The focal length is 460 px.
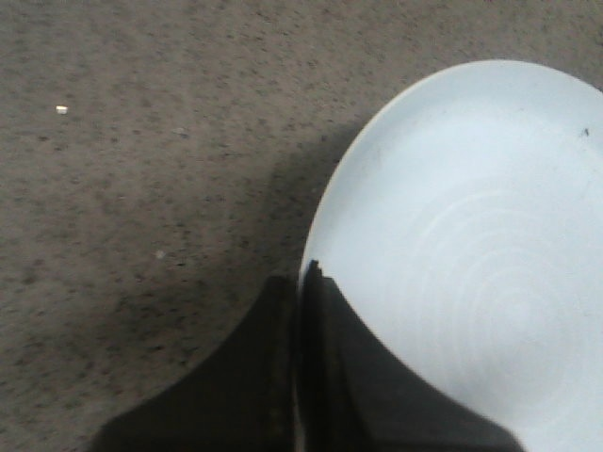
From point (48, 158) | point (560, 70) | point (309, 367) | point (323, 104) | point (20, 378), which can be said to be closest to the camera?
point (309, 367)

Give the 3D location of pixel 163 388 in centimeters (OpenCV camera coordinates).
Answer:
(-5.6, 7.5, 18.9)

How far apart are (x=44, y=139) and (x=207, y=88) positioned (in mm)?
79

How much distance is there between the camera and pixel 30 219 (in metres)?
0.200

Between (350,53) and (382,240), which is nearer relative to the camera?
(382,240)

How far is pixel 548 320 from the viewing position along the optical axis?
0.181 metres

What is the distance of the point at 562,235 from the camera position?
190mm

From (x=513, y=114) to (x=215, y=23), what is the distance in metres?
0.158

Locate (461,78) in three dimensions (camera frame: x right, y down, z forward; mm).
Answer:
(55, -44, 162)

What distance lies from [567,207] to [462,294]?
2.50 inches

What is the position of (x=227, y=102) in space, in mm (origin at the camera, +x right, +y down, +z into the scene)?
(-38, -52, 234)

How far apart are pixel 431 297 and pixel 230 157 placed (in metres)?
0.115

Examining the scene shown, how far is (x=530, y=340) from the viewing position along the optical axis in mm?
178

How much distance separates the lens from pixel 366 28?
10.41 inches

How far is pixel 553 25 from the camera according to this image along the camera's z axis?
0.950 ft

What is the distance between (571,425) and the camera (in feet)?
0.589

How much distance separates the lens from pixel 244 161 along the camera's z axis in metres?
0.225

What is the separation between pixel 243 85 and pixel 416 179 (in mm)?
113

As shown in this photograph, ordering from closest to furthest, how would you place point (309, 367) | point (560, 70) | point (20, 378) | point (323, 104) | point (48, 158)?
point (309, 367)
point (20, 378)
point (48, 158)
point (323, 104)
point (560, 70)

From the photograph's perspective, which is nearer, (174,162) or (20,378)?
(20,378)

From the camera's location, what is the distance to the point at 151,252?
20.4 centimetres

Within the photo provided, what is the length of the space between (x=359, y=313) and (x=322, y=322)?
0.217 feet

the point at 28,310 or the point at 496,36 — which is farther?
the point at 496,36
